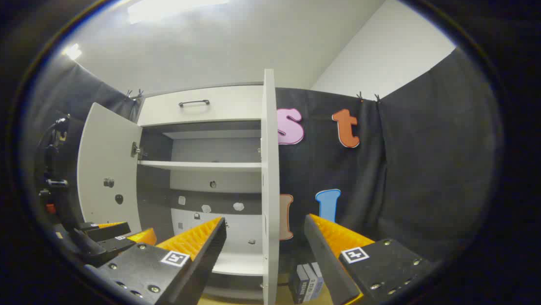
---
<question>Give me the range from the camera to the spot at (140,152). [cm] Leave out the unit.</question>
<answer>43.0</answer>
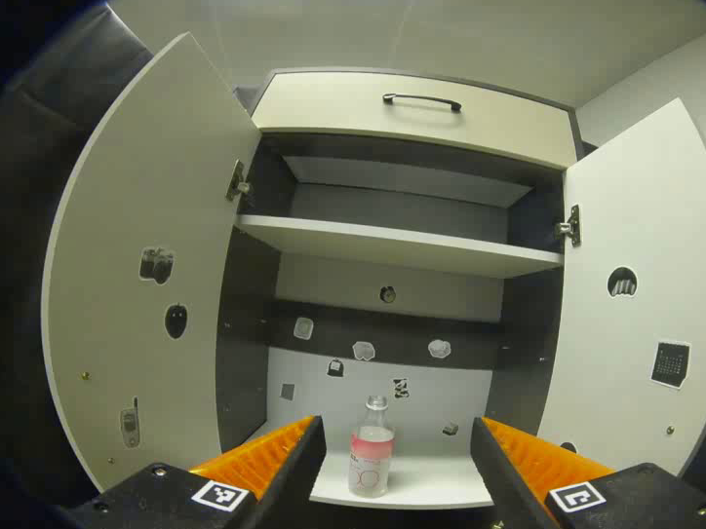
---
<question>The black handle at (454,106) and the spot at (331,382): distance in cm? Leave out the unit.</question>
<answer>60.4</answer>
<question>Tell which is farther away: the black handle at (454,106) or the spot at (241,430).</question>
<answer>spot at (241,430)</answer>
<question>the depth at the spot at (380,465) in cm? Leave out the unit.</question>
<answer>33.3</answer>
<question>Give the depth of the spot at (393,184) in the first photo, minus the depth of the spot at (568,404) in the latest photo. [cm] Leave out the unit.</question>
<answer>49.3</answer>
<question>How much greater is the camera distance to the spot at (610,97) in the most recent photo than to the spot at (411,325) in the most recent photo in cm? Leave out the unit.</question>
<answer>47.0</answer>
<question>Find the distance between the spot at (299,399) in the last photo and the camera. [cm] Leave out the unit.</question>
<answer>59.8</answer>
